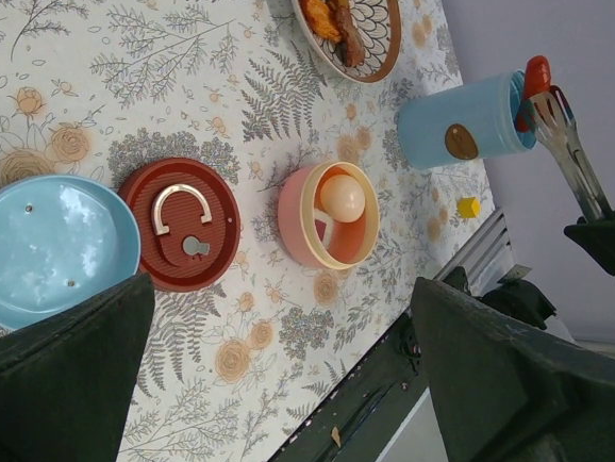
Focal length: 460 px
**In an unaltered print of this photo, which half, left or right, should you tell a friend to check for the red-brown lid?**
left

**Reading the camera's view from left to right, is the gripper reached before the red-brown lid?**
no

